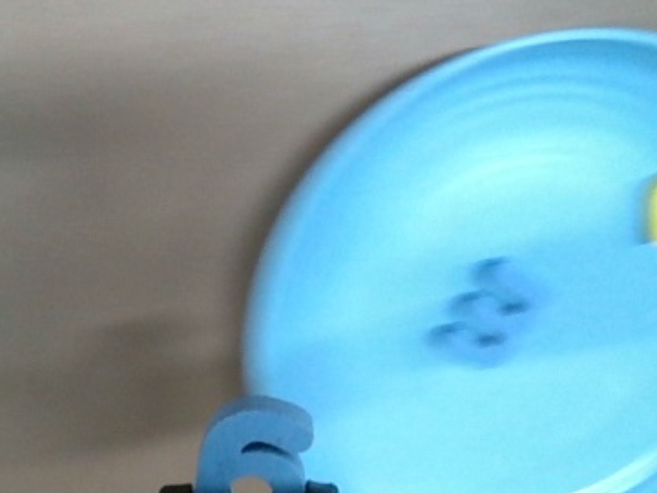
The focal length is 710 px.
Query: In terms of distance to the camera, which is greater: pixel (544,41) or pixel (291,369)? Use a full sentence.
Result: Looking at pixel (544,41) and pixel (291,369), the one further back is pixel (291,369).
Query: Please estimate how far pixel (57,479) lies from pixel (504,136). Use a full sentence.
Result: Measured in 3D, the distance from pixel (57,479) to pixel (504,136) is 7.7 inches.
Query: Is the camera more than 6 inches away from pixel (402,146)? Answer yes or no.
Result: yes
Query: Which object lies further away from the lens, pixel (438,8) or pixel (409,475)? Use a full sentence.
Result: Out of pixel (438,8) and pixel (409,475), the one further from the camera is pixel (409,475).
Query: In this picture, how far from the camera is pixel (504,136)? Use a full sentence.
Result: The depth of pixel (504,136) is 9.0 inches.
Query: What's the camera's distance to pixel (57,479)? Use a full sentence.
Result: In this image, the depth of pixel (57,479) is roughly 9.8 inches.
